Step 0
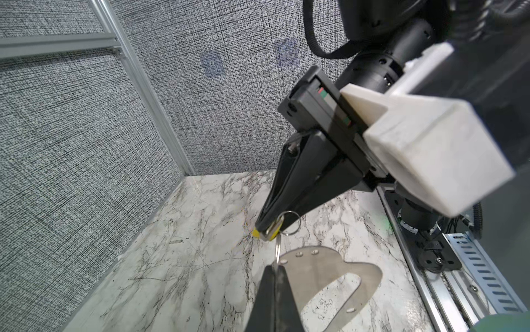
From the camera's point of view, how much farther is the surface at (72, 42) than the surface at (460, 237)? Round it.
Roughly 7 cm.
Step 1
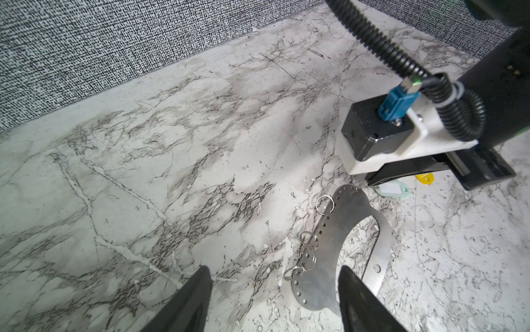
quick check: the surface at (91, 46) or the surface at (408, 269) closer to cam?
The surface at (408, 269).
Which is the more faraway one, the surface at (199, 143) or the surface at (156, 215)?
The surface at (199, 143).
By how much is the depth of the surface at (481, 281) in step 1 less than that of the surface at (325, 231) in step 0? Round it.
24 cm.
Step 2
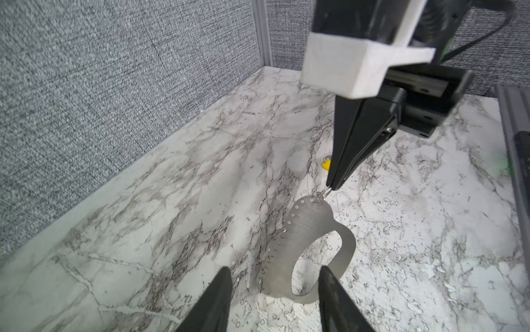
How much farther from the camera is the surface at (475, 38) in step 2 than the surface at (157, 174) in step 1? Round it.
20 cm.
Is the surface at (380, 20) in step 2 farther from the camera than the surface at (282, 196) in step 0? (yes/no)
No.
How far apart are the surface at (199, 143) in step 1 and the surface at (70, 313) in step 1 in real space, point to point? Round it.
Roughly 21 cm.
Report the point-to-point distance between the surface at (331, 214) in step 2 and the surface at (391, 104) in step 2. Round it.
Roughly 11 cm.
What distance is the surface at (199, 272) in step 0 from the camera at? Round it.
Roughly 43 cm.
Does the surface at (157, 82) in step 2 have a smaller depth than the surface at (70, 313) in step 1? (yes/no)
No.
